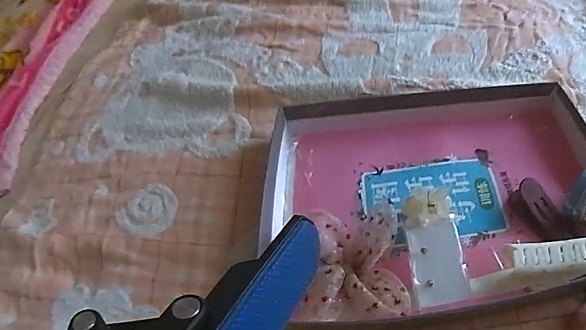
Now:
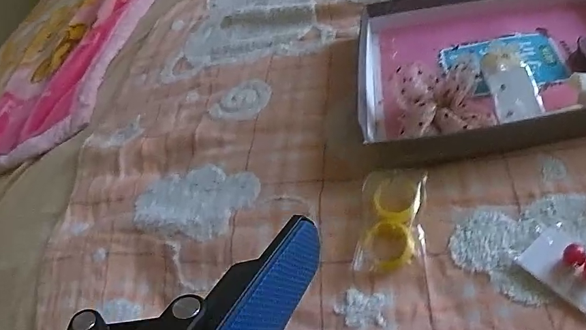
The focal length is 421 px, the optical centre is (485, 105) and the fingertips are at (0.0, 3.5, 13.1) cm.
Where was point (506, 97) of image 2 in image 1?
[426, 264]
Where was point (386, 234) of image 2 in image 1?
out of view
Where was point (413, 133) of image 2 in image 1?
[317, 309]
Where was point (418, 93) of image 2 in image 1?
[326, 252]
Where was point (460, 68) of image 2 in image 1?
[377, 220]
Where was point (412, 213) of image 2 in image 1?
out of view
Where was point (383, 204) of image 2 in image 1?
out of view
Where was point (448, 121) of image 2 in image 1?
[357, 292]
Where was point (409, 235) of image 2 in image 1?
out of view
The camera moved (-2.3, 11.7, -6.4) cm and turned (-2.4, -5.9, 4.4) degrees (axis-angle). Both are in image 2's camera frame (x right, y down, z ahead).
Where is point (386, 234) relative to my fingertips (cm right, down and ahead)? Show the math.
Match in image 1: out of view, so can't triangulate
Estimated depth ≈ 28.9 cm
Right of the camera ≈ -7.2 cm
Down from the camera ≈ 9.3 cm
From the fingertips = (right, down, depth) − fingertips = (-7.2, 9.3, 28.9) − (0.0, 3.5, 13.1) = (-7.2, 5.8, 15.8) cm
Would the fingertips close on that exact spot? no
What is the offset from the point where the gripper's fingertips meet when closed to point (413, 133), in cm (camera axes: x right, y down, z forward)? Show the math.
Match in image 1: (317, 309)
Lens distortion: too large to triangulate
Estimated depth ≈ 33.6 cm
Right of the camera = (x − centre x) × depth / focal length = (413 − 485) × 33.6 / 421 = -5.7 cm
Down from the camera = (y − centre y) × depth / focal length = (133 − 105) × 33.6 / 421 = 2.2 cm
From the fingertips = (right, down, depth) − fingertips = (-5.7, 2.2, 33.6) − (0.0, 3.5, 13.1) = (-5.7, -1.3, 20.5) cm
Would the fingertips close on that exact spot? no
